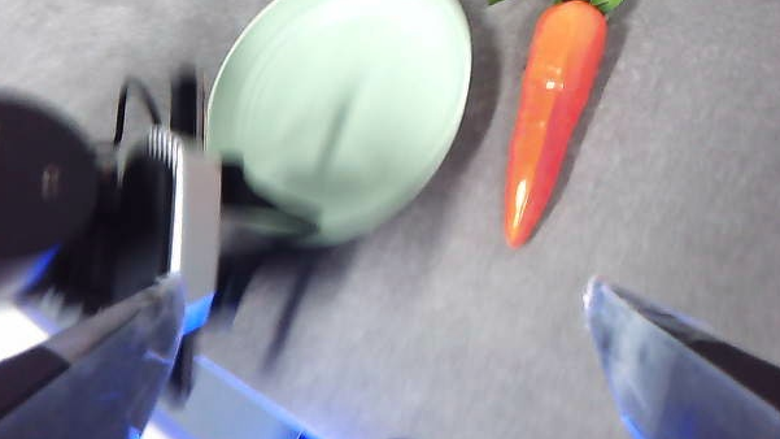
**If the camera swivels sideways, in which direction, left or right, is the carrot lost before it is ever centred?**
left

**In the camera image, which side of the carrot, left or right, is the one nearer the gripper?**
left

